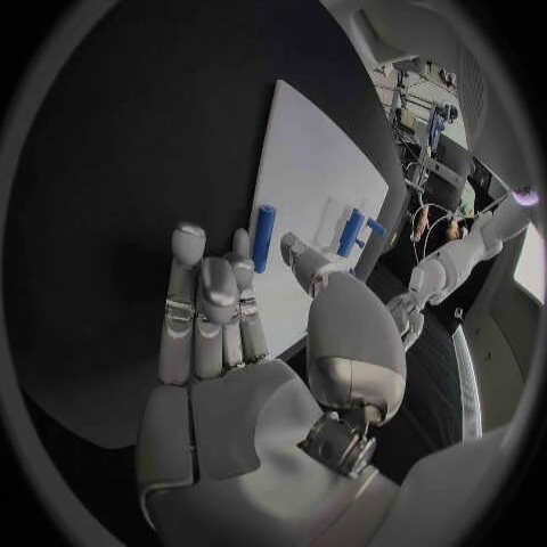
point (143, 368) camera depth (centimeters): 13.2
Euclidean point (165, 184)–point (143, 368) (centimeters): 17.2
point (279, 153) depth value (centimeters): 11.3
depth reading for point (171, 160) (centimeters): 7.4
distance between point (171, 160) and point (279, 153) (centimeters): 8.4
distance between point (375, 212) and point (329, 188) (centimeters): 23.7
